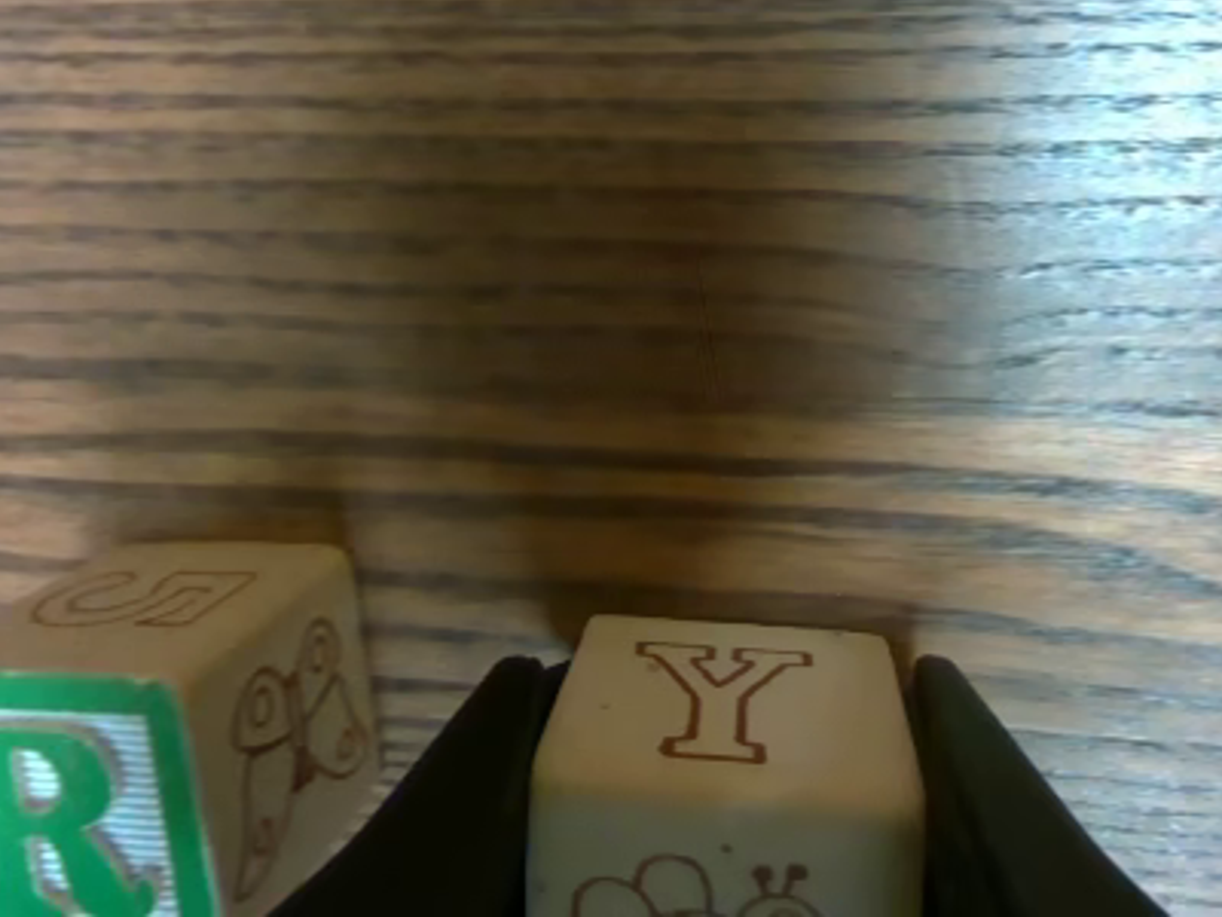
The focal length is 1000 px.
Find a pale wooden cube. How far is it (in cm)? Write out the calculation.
Pixel: (728, 768)
Endpoints: (536, 767), (914, 767)
Span in pixels = 914 - 536 = 378 px
Physical span ~ 3.0 cm
Depth = focal length * physical span / span in pixels = 1000 * 3.0 / 378 = 7.9 cm
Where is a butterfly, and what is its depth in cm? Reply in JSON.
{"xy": [300, 729], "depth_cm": 9.8}
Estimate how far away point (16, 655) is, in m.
0.086
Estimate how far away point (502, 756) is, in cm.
7.6
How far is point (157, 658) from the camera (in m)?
0.084
